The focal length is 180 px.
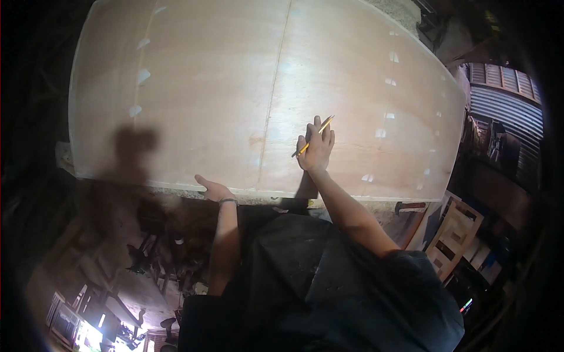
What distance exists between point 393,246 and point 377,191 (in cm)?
49.9

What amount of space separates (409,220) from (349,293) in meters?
2.371

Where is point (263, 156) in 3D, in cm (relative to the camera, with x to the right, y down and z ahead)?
(-3.6, -7.5, 53.5)

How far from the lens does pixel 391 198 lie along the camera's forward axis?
0.739m

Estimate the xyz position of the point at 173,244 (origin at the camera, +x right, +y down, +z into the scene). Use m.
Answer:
(-1.003, 0.625, 1.482)

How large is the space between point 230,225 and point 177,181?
0.231m

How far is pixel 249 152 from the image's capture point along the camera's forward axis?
0.523 metres

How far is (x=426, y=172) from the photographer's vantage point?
0.700m

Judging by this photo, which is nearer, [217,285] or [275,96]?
[217,285]

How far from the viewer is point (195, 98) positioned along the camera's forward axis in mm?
439

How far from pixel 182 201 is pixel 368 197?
1.400m

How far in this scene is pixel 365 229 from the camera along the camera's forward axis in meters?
0.326

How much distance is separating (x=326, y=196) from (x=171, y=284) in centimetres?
219.1

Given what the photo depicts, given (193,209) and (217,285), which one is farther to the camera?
(193,209)

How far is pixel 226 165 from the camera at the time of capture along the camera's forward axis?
20.67 inches

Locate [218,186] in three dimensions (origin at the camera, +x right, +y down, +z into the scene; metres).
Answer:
(-0.174, 0.016, 0.530)

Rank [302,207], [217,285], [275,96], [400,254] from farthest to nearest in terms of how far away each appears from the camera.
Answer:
[302,207]
[275,96]
[217,285]
[400,254]

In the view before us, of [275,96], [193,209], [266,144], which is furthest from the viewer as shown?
[193,209]

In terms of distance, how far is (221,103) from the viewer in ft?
1.477

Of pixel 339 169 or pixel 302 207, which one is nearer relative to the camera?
pixel 339 169

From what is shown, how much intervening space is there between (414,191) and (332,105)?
0.704 metres

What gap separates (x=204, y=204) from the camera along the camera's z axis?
4.956 feet

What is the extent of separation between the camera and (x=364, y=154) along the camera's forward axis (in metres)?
0.594
